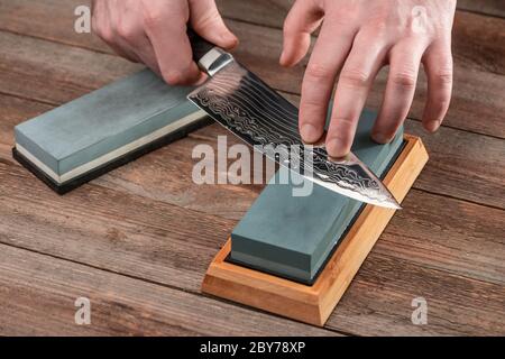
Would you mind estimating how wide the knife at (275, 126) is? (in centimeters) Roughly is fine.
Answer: 4 cm or so.
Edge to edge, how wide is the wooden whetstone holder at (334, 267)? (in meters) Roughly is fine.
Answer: It measures about 0.09 m.
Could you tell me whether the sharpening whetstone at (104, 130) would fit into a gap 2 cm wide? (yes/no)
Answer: no
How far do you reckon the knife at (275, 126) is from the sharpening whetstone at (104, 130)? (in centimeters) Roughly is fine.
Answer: It comes to 14 cm.
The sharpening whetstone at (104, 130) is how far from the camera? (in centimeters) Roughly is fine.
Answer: Its depth is about 113 cm.
